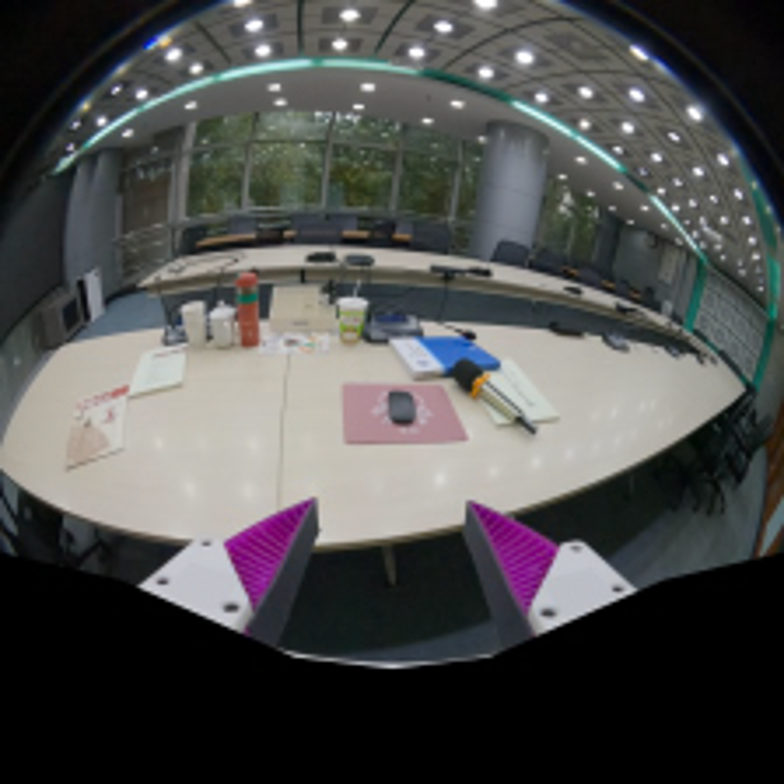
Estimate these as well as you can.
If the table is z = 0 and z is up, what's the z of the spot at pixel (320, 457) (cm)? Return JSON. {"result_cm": 0.0}
